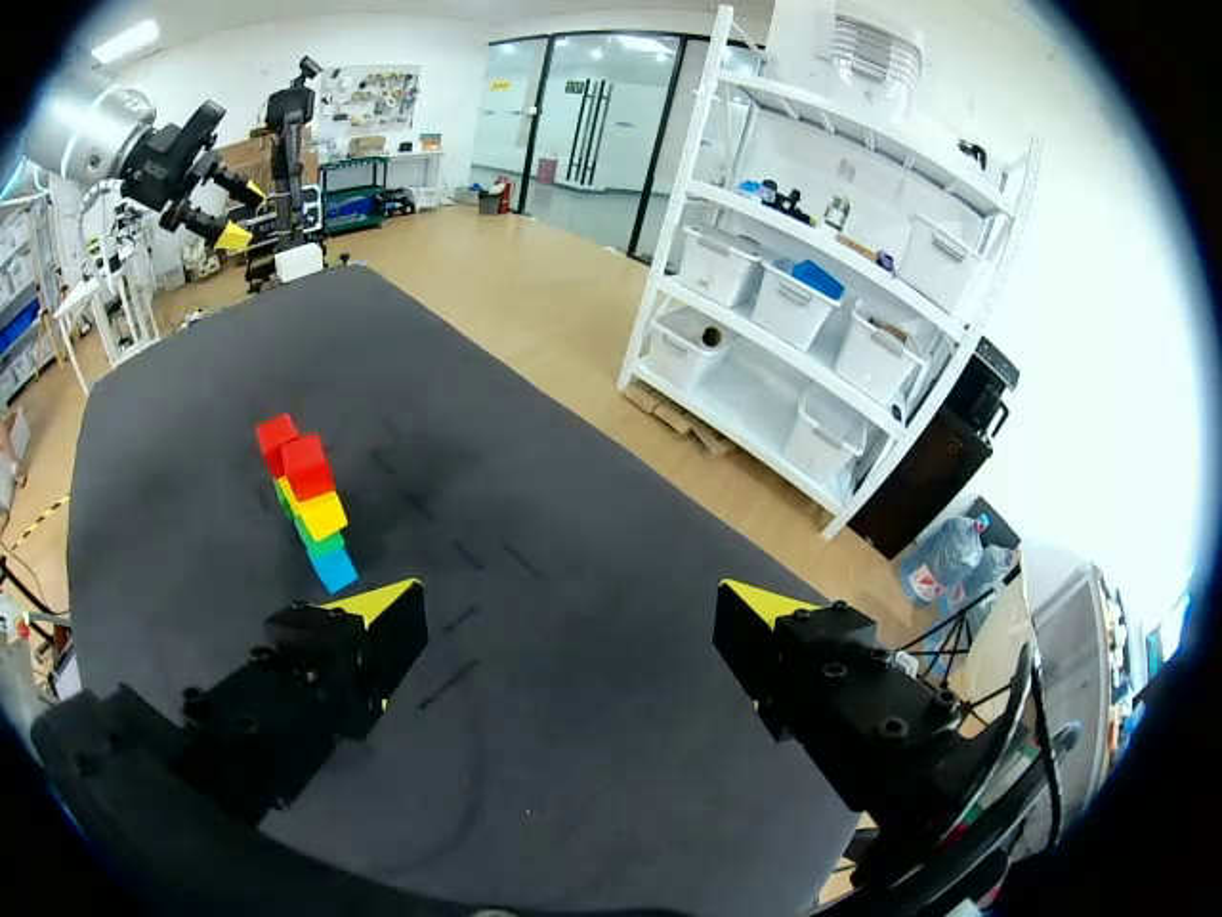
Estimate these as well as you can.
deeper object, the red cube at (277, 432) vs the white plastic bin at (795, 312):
the white plastic bin
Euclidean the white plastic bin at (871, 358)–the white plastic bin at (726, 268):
581mm
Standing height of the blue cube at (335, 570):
35mm
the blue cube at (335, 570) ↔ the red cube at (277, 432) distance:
115mm
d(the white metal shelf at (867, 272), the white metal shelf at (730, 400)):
800mm
